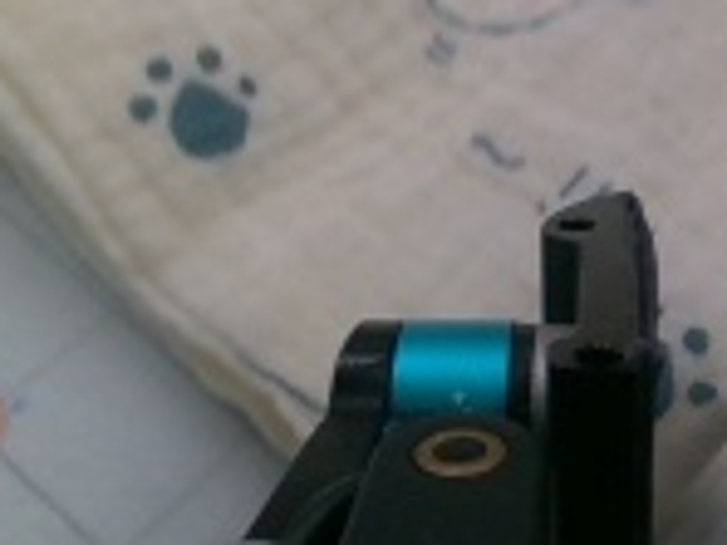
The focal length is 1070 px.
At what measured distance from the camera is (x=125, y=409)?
0.13m

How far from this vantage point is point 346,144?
0.481 ft

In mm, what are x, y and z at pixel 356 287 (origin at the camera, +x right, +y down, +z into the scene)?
(0, 2, 137)

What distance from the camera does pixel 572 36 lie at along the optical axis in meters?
0.16

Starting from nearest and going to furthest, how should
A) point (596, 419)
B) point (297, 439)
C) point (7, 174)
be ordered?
point (596, 419), point (297, 439), point (7, 174)

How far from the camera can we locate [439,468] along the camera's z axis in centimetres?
6.9

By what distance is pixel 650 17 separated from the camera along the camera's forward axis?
0.532 ft

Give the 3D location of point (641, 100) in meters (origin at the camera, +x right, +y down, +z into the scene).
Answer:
(0.041, -0.025, 0.153)

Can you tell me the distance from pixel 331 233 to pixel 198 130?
0.068 feet

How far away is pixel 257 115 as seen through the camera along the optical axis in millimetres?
143

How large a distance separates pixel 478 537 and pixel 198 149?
0.285 ft

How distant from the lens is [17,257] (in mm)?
142

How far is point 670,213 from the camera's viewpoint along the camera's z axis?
0.437 feet

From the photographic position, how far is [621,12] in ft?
0.53

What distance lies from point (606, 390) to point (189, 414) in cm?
7.0

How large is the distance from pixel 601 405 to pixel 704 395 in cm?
4.2

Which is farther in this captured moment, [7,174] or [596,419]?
[7,174]

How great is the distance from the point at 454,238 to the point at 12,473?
58 mm

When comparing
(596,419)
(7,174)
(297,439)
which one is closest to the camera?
(596,419)

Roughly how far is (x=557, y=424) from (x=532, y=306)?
0.197 feet

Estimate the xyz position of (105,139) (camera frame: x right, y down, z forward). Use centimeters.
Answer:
(-3.0, -1.6, 13.6)

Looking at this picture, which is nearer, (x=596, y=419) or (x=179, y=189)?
(x=596, y=419)
